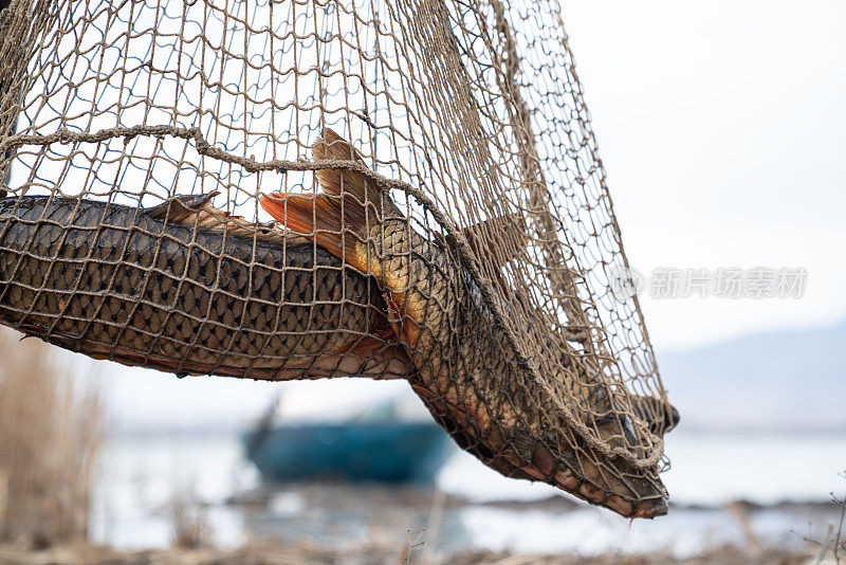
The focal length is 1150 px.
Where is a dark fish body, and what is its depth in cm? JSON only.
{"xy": [475, 347], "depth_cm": 111.4}
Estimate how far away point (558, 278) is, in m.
1.223
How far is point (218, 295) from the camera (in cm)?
98.1
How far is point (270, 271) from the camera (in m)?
0.996
